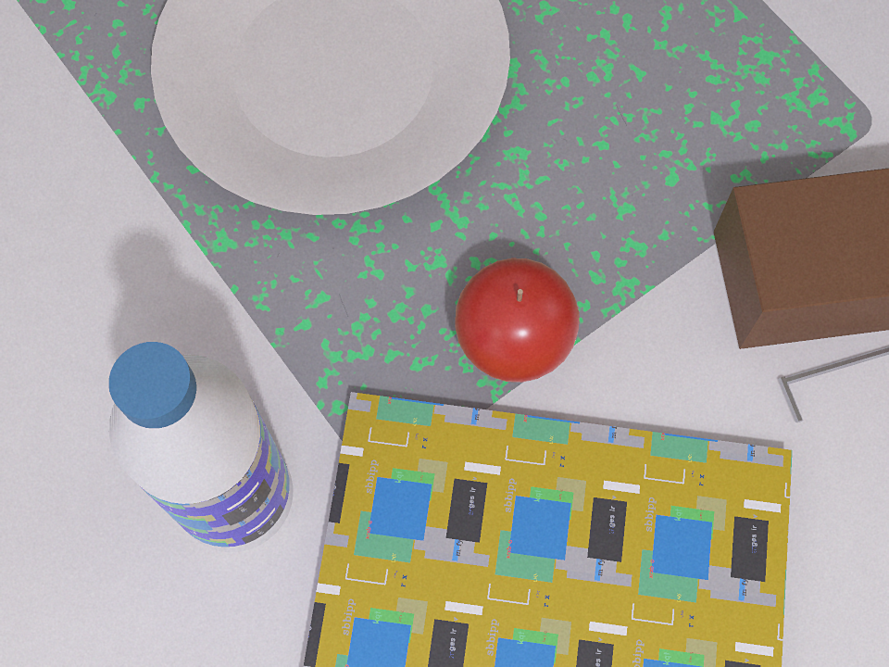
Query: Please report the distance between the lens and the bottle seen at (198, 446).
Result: 49.7 cm
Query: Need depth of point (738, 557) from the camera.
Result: 61.9 cm
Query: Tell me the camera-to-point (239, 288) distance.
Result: 68.4 cm
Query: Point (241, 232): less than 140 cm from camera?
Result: yes
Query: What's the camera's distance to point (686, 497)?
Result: 63.0 cm
